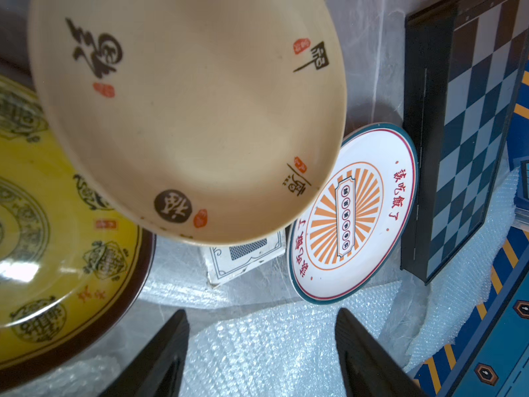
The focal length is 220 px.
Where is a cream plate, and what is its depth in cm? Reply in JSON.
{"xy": [192, 95], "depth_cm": 12.1}
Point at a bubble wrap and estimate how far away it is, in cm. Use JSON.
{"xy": [267, 353], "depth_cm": 24.3}
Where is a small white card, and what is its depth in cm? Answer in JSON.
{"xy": [229, 262], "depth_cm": 15.2}
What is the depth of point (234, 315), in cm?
19.9
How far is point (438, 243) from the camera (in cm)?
29.1
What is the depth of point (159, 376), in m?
0.07
